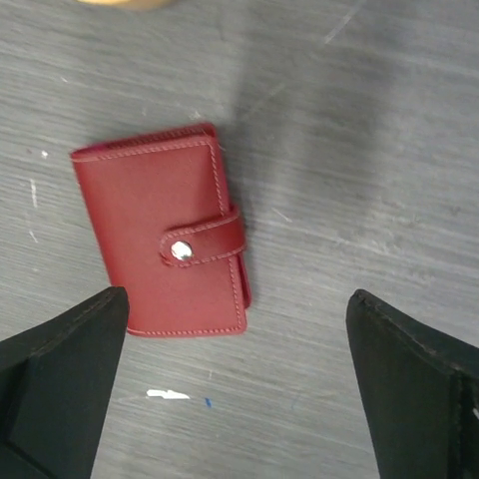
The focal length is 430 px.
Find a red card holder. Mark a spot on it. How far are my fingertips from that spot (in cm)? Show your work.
Where the fingertips would meet: at (233, 297), depth ≈ 14.9 cm
Red card holder: at (164, 214), depth ≈ 20.9 cm
Ahead = object depth - fingertip depth = 20.9 - 14.9 = 6.0 cm
Right of the fingertips ≈ -3.5 cm
Down from the fingertips ≈ -3.3 cm
Distance = √(ahead² + right² + down²) = √(6.0² + (-3.5)² + (-3.3)²) = 7.7 cm
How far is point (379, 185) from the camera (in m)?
0.209
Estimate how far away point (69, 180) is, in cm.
23.3
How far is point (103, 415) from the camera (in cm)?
12.3
